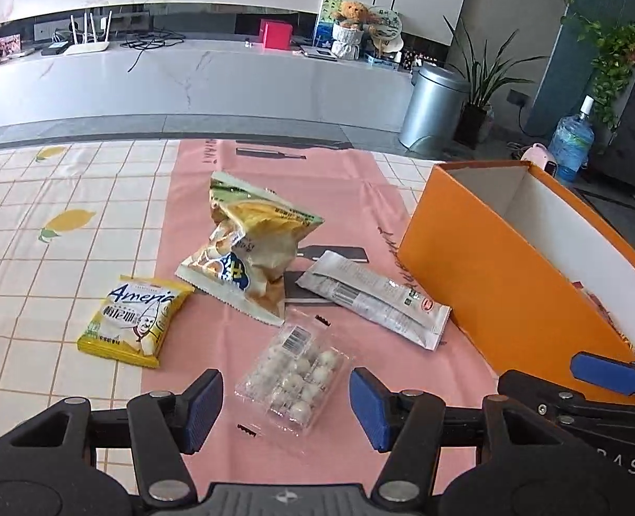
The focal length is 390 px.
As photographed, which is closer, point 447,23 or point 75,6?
point 75,6

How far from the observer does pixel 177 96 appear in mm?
1526

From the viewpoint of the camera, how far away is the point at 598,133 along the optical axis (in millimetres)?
2110

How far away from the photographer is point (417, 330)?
329mm

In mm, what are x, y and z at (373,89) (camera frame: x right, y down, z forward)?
(271, -793, 1717)

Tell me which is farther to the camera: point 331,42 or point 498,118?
point 498,118

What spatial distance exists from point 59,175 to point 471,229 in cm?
48.3

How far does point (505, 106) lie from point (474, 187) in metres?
2.250

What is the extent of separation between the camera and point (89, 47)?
51.56 inches

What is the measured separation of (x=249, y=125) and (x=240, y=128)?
0.171 feet

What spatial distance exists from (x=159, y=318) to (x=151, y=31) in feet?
5.915

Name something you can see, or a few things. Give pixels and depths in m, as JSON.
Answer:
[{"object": "flat silver-white pouch", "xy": [376, 298], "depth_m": 0.348}, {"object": "puffy yellow-and-white bag", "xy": [250, 254], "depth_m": 0.311}, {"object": "yellow packet", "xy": [135, 322], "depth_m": 0.271}]

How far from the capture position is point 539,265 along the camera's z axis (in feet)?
0.900

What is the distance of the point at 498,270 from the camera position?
12.23 inches

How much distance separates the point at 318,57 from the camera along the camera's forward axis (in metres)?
1.589

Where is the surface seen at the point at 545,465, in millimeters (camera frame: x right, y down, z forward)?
(45, 39, 59)

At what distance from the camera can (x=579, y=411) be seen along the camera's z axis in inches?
5.08

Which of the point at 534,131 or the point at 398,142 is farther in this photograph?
the point at 534,131
